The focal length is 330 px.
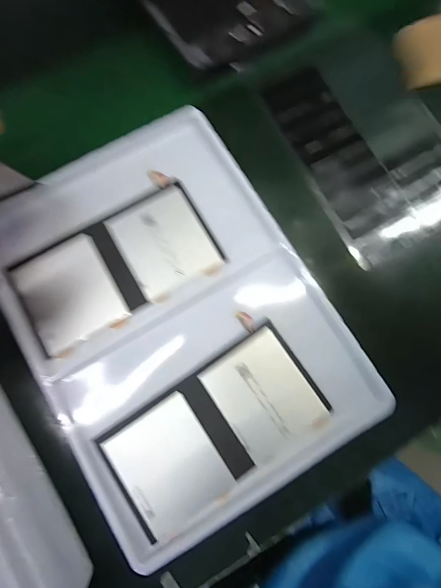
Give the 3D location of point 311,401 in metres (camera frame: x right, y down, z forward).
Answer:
(0.075, 0.089, 0.279)

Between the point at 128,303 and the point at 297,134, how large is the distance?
0.25m

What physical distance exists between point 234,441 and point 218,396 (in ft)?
0.12

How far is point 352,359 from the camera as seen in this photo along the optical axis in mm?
286

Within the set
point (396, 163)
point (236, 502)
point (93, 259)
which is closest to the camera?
point (236, 502)

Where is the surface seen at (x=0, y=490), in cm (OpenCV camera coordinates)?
(-15.7, 14.0, 23.2)

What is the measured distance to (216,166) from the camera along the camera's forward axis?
0.32 meters

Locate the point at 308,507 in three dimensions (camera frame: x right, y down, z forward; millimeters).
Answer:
(76, 185, 292)

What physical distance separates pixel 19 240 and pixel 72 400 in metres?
0.15

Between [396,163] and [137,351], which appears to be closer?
[137,351]

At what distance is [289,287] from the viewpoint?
0.29m

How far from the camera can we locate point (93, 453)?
25.9 centimetres

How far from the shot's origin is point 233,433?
0.27 m

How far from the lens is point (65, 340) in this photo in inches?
11.03

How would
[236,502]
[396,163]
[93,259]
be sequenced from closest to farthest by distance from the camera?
[236,502]
[93,259]
[396,163]

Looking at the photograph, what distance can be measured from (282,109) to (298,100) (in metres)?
0.02

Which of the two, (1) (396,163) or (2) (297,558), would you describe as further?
(1) (396,163)

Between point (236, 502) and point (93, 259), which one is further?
point (93, 259)

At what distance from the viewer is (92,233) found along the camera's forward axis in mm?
299

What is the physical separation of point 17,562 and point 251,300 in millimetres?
248

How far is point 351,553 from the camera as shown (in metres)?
0.28

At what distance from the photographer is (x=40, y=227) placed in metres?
0.30

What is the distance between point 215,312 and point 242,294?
0.03 meters
